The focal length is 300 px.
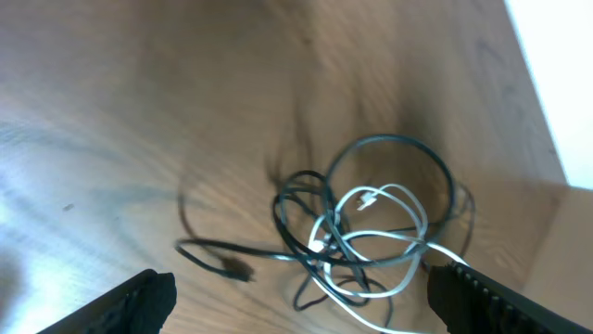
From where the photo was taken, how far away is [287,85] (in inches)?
12.15

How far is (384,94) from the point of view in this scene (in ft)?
1.272

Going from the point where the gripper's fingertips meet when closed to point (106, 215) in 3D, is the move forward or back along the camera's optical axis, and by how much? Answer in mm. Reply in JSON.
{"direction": "forward", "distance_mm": 147}

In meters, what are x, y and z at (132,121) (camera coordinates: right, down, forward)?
(-0.134, -0.038, 0.239)

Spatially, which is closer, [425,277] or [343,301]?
[343,301]

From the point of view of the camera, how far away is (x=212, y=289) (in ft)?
1.018

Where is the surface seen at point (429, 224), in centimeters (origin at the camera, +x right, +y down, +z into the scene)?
(22.1, 9.5, 50.9)

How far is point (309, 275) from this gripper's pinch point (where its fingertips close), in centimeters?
30.3

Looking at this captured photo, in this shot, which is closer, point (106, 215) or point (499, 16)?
point (106, 215)

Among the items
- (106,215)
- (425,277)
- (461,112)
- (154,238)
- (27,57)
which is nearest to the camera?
(27,57)

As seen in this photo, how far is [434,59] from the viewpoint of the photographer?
429 millimetres

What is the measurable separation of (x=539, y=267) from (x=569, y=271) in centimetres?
6.1

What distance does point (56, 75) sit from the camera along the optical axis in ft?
0.681

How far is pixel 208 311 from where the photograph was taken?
312 millimetres

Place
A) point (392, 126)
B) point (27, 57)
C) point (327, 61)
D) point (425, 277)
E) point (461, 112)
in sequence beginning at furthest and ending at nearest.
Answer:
point (425, 277) → point (461, 112) → point (392, 126) → point (327, 61) → point (27, 57)

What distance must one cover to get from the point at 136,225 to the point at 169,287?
0.190 metres

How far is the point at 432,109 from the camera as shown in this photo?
1.476 feet

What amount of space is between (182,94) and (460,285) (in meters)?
0.246

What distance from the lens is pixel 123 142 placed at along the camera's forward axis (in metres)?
0.239

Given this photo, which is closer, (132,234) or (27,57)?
(27,57)

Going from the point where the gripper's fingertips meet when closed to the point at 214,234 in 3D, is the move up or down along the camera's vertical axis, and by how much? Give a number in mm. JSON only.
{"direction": "down", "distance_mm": 31}

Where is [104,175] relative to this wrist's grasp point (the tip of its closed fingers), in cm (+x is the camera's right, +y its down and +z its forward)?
(-15.3, -2.8, 14.1)

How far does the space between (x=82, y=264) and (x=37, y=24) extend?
17.8 cm

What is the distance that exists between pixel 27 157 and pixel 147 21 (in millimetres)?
130

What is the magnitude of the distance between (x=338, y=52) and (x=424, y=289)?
449 millimetres

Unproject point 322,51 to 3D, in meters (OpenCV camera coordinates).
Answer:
(0.026, -0.126, 0.324)

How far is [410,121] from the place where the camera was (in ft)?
1.404
